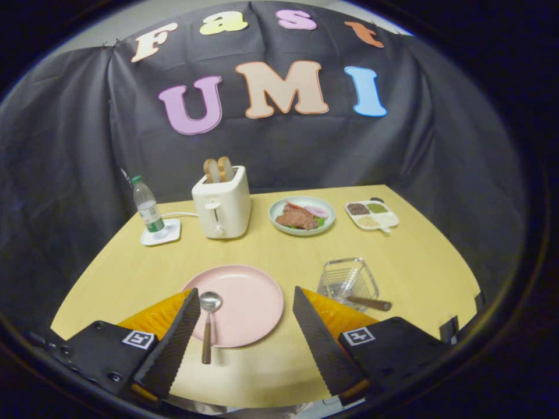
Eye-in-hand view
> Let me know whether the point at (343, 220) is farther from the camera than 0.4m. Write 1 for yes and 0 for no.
1
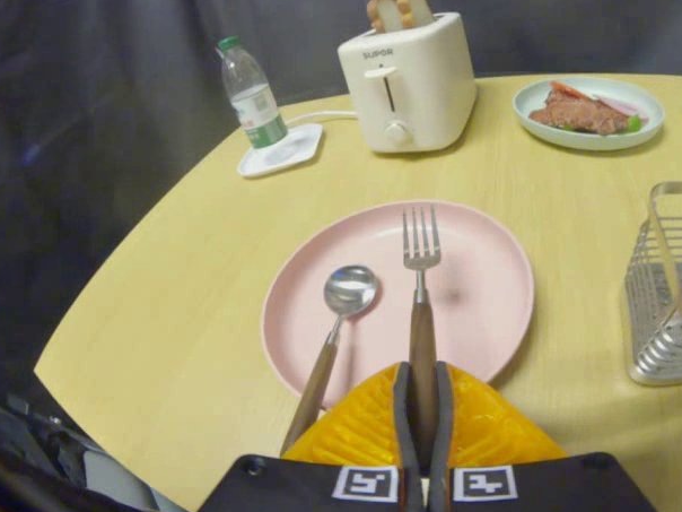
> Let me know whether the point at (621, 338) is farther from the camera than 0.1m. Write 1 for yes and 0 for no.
1
